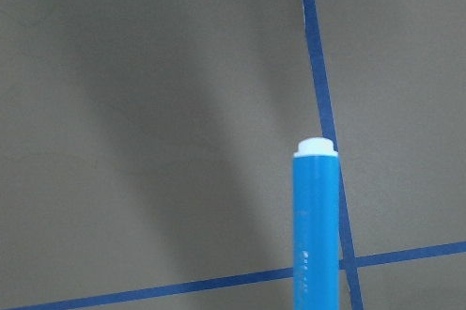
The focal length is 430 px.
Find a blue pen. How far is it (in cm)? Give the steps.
Pixel: (317, 158)
Opposite edges: (294, 288), (337, 288)
Span in the image = 337 - 294 = 43 px
Physical span ~ 1.3 cm
Distance = focal length * physical span / span in the image = 430 * 1.3 / 43 = 13.0 cm
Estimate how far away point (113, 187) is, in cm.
36.1
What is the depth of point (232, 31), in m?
0.31
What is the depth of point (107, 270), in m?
0.39
